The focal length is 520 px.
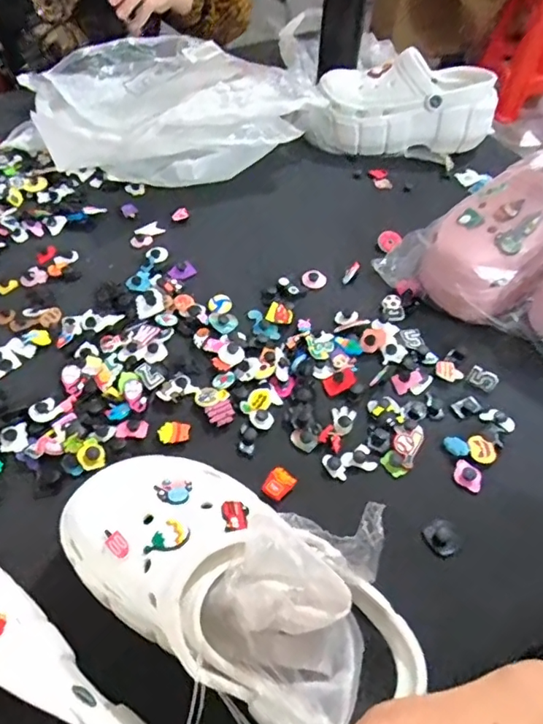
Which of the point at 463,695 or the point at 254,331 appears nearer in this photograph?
the point at 463,695

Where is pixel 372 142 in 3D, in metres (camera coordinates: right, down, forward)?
(0.143, -0.310, 0.741)

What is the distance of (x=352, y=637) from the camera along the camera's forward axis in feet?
1.000

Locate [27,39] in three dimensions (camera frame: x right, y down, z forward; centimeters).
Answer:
(-43.2, -57.1, 92.8)

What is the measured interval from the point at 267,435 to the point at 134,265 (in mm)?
267

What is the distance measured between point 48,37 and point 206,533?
0.981 metres

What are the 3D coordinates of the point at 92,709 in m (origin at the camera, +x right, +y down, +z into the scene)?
(-0.093, 0.181, 0.273)

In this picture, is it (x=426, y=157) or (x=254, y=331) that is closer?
(x=254, y=331)

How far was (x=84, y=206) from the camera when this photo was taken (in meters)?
0.647

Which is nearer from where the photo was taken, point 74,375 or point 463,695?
point 463,695

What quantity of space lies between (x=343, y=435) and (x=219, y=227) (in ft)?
1.012

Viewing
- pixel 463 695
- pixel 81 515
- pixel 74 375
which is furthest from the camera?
pixel 74 375

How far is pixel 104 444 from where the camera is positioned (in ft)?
1.486

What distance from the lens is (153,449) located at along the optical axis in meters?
0.449

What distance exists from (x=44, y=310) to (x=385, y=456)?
37.1 cm

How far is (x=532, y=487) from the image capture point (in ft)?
1.501

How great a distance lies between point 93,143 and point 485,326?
1.585 ft

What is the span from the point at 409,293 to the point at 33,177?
498 millimetres

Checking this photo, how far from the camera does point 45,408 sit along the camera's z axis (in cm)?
46.1

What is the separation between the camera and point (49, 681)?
27.6 cm

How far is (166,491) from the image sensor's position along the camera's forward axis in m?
0.346

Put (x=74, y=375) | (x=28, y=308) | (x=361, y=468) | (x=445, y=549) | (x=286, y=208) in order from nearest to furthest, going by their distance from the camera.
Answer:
(x=445, y=549) < (x=361, y=468) < (x=74, y=375) < (x=28, y=308) < (x=286, y=208)

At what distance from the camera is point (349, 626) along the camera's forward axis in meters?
0.307
